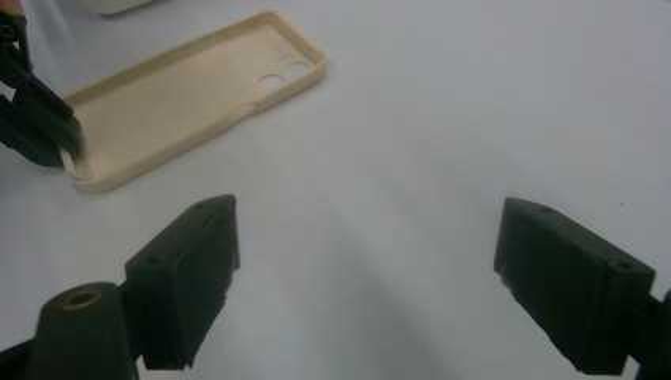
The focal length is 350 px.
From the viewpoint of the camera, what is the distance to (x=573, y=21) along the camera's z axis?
26.4cm

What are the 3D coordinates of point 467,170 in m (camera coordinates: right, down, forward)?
(0.075, -0.011, 0.195)

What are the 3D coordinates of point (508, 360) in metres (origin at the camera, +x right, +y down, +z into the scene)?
(0.074, 0.072, 0.145)

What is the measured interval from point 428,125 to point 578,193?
90 millimetres

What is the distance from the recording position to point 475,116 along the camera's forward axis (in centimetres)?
21.6

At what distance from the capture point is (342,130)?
211 millimetres

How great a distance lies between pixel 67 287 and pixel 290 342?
112 mm

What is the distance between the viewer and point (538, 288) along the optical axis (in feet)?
0.26

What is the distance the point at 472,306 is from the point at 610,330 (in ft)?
0.31

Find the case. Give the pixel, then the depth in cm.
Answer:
(182, 98), 22.7 cm

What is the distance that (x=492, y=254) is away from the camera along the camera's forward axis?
16.9 cm

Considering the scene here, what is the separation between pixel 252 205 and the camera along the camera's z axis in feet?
0.61

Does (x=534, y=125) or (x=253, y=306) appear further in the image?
(x=534, y=125)

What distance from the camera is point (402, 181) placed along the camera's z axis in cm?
19.2

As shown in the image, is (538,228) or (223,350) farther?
(223,350)

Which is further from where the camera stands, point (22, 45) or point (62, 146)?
point (62, 146)

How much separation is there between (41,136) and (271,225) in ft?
0.45

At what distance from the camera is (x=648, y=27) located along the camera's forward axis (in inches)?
10.13
